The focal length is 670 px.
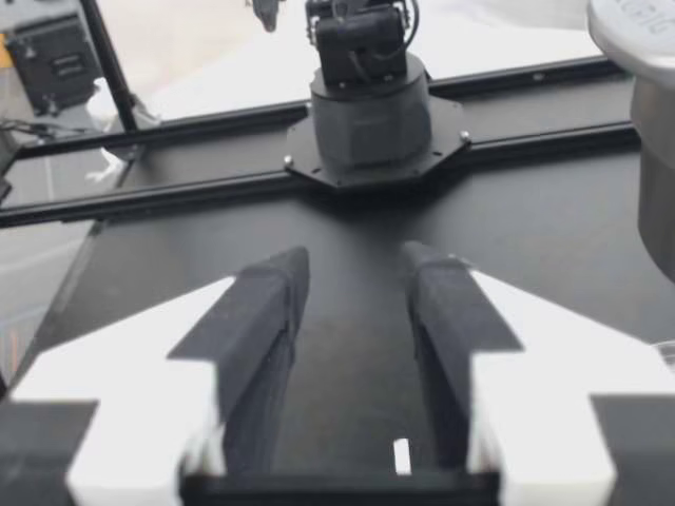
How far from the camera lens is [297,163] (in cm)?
72.7

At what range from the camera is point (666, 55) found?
0.212 meters

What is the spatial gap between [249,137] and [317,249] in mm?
274

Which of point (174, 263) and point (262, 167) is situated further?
point (262, 167)

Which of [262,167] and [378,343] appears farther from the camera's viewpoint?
[262,167]

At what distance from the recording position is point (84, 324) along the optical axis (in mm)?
601

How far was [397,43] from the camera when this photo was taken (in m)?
0.636

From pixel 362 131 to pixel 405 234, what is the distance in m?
0.120

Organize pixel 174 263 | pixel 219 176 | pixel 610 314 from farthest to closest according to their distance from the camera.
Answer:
1. pixel 219 176
2. pixel 174 263
3. pixel 610 314

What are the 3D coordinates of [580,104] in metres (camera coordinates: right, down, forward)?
(0.286, -0.185, 0.782)

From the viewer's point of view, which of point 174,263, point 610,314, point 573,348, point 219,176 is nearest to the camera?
point 573,348

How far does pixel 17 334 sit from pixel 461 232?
416mm

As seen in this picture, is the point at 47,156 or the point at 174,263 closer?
the point at 174,263

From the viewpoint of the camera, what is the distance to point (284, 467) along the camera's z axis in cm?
44.3

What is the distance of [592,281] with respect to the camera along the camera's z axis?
541 mm

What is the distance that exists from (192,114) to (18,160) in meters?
0.242

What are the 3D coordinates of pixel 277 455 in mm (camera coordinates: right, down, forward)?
(-38, 130, 452)

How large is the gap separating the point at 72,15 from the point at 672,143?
3.055m

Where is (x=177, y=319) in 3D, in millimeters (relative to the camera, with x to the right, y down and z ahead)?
(-19, 7, 80)

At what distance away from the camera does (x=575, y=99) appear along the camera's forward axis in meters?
0.794

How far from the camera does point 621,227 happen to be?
591 mm

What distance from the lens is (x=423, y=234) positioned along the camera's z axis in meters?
0.629

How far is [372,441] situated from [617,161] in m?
0.410
